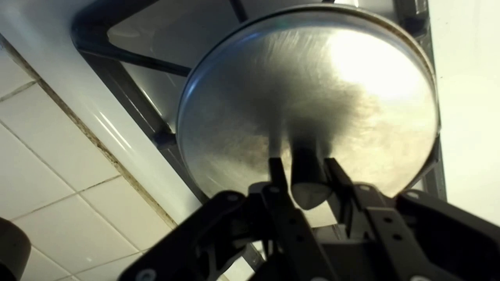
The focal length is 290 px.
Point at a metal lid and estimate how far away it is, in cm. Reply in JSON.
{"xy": [315, 80], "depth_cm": 13.9}
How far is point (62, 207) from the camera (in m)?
0.319
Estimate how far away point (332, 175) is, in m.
0.149
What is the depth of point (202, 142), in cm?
16.8
